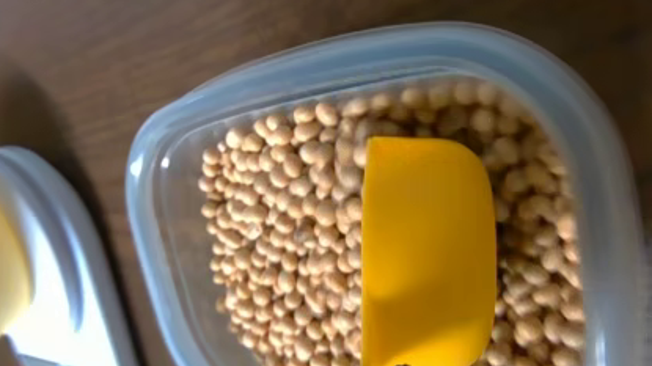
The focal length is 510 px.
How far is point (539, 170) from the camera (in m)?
0.124
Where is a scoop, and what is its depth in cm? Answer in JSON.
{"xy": [428, 255], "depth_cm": 11.4}
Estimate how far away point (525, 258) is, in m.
0.136
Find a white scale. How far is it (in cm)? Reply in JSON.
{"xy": [68, 335], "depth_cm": 34.7}
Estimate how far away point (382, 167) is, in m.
0.119
